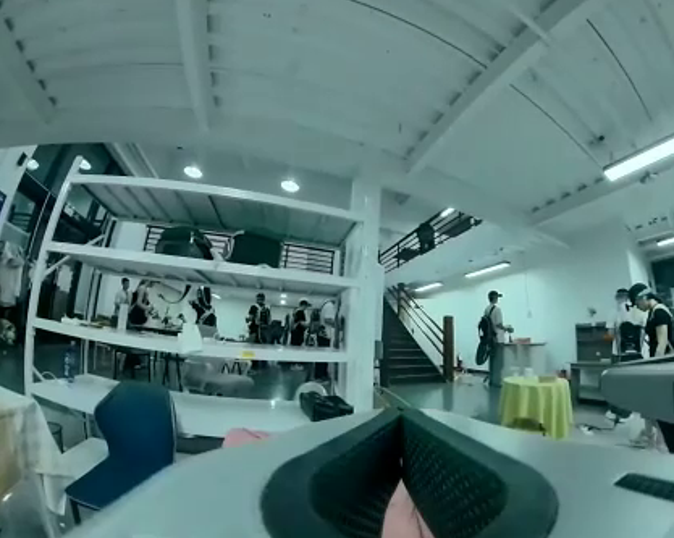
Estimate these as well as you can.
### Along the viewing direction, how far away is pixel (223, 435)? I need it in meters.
0.98 metres

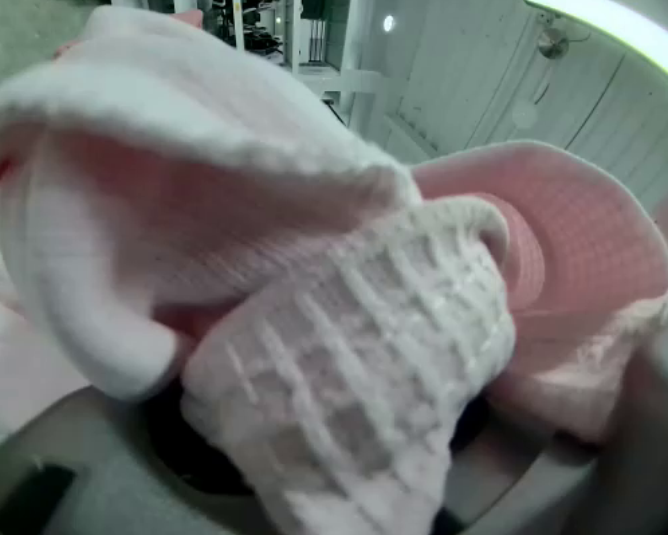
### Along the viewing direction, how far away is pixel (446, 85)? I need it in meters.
1.38 metres

